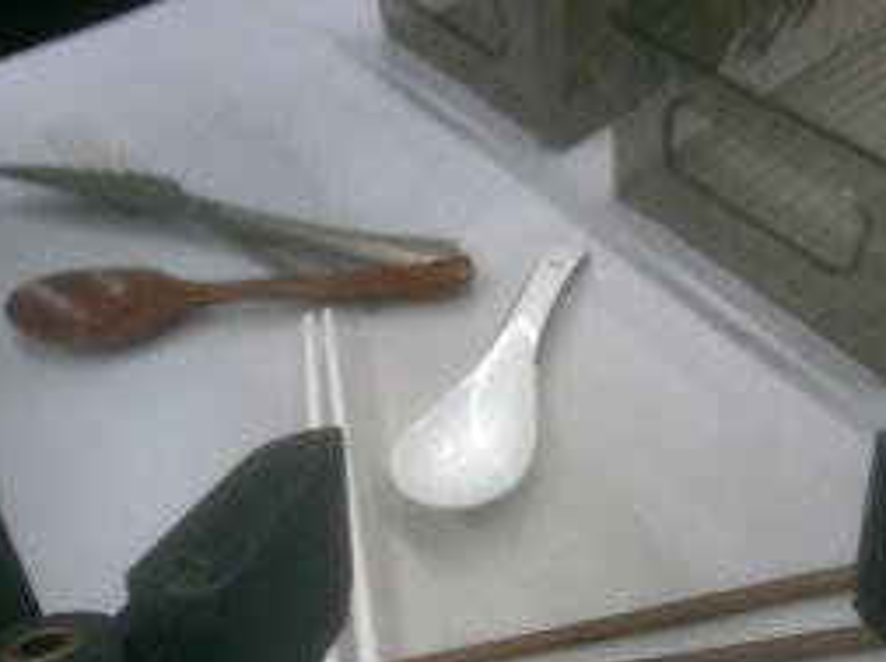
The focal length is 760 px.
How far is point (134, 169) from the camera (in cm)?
36.3
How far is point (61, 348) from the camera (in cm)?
30.0
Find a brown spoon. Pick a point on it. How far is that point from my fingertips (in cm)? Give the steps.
Where the fingertips would meet: at (595, 465), depth ≈ 11.2 cm
Brown spoon: at (99, 306), depth ≈ 29.2 cm
Forward = object depth − fingertip depth = 29.2 − 11.2 = 18.0 cm
Right of the fingertips ≈ -17.7 cm
Down from the fingertips ≈ -5.1 cm
Distance = √(forward² + right² + down²) = √(18.0² + (-17.7)² + (-5.1)²) = 25.8 cm
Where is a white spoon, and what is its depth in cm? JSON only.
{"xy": [460, 460], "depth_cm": 24.0}
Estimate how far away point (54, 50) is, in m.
0.43
